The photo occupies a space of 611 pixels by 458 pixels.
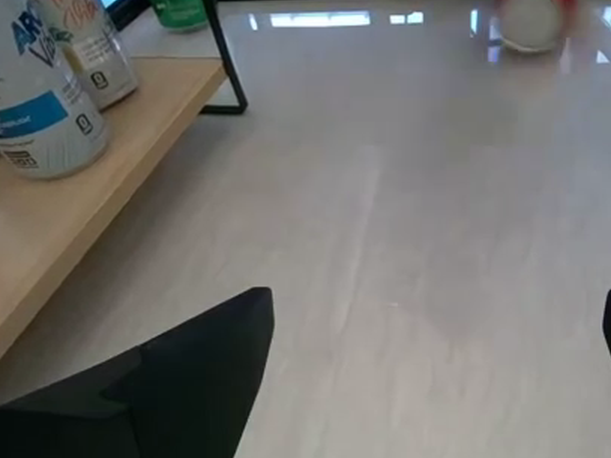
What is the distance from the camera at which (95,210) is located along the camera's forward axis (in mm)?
284

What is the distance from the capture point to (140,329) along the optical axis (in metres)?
0.28

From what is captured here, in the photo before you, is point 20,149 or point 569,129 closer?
point 20,149

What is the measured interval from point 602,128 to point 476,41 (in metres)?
0.16

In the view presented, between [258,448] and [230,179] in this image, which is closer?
[258,448]

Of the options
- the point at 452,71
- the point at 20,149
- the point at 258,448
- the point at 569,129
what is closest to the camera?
the point at 258,448

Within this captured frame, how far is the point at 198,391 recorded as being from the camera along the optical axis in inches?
3.09

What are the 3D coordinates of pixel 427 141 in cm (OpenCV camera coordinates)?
(8.7, -6.2, 34.0)

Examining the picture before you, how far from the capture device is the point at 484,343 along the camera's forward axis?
22.8 centimetres

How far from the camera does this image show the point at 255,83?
443 millimetres

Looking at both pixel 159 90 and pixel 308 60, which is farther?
pixel 308 60

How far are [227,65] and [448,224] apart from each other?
21.2 cm

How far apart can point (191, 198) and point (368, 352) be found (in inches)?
6.91

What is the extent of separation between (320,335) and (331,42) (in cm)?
32.0

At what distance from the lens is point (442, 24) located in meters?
0.46

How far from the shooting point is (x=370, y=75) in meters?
0.41

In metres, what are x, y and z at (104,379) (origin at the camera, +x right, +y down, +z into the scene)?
(-0.027, 0.020, 0.070)

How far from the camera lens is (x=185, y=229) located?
1.082ft

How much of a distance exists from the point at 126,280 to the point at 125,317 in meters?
0.03

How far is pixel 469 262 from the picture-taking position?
262mm

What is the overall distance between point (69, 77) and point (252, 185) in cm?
12.2

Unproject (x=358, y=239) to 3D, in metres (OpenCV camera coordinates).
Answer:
(0.032, 0.006, 0.291)

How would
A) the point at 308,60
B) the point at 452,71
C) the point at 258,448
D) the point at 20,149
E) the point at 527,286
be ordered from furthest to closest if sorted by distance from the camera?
the point at 308,60, the point at 452,71, the point at 20,149, the point at 527,286, the point at 258,448
